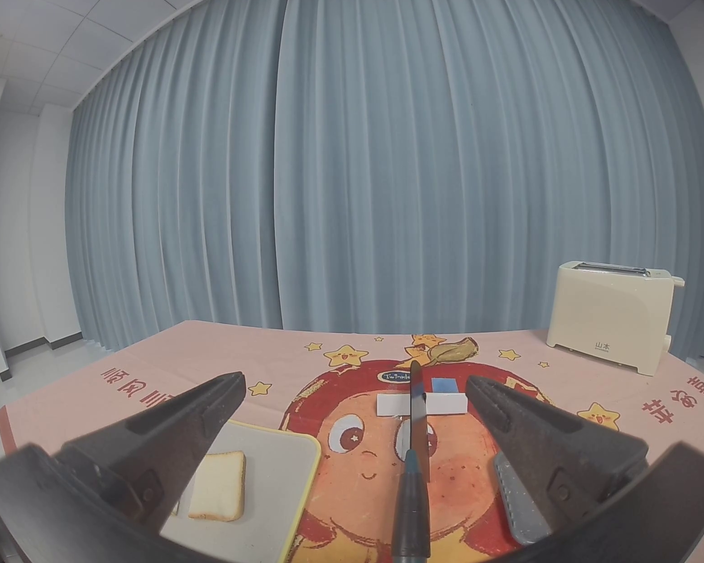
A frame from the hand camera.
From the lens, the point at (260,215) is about one hundred two centimetres away.
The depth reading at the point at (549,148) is seventy-two centimetres.
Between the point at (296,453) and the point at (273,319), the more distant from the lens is the point at (273,319).
